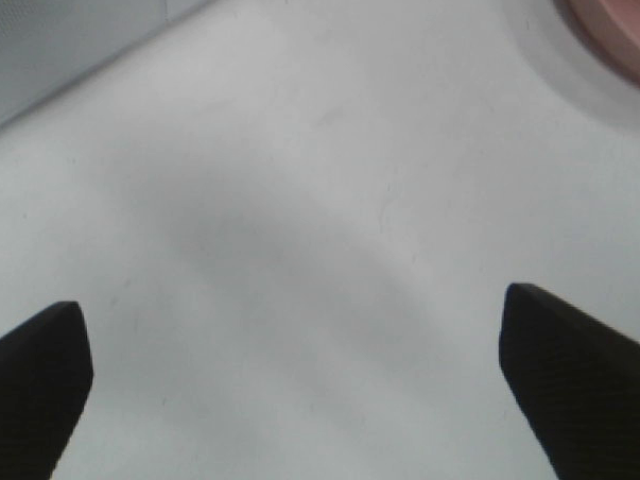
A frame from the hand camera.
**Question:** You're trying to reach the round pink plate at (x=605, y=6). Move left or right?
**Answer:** Right

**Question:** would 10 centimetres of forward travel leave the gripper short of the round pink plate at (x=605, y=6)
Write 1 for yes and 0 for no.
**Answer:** 1

